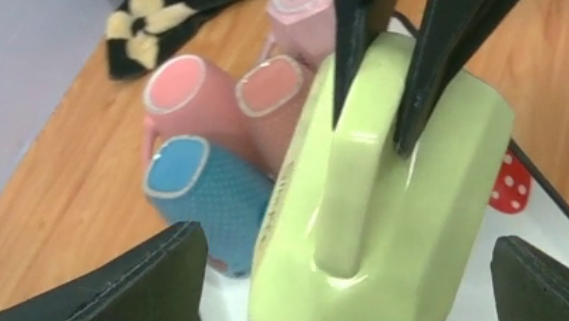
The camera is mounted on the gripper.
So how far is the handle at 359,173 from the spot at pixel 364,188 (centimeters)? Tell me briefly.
Straight line: 0.5 centimeters.

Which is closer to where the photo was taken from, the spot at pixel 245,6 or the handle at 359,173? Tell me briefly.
The handle at 359,173 is closest.

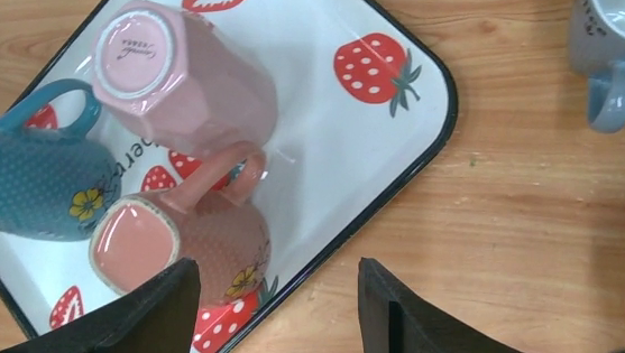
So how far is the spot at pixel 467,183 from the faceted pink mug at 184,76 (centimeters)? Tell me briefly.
Straight line: 18.4 centimeters.

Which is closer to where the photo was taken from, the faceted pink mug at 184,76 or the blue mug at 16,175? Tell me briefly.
The faceted pink mug is closest.

